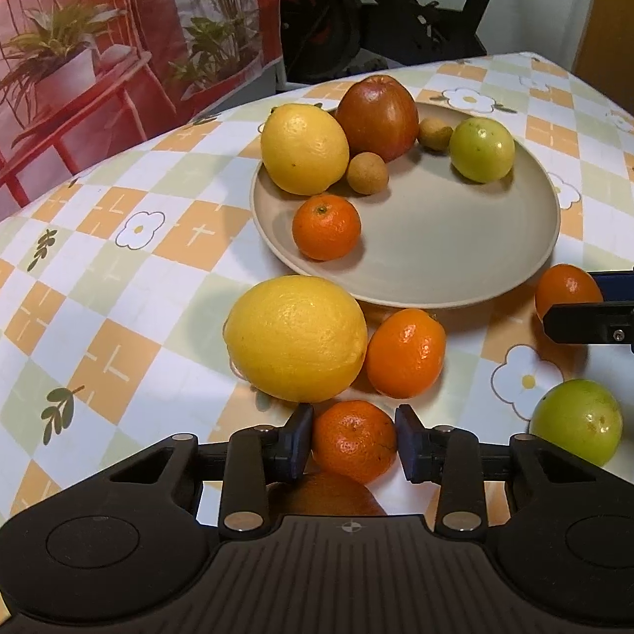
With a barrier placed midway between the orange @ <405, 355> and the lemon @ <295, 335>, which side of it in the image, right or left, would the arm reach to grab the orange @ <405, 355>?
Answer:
right
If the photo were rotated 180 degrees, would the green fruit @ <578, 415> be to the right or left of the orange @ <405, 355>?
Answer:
left
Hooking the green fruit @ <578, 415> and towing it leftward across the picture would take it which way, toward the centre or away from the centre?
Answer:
toward the centre
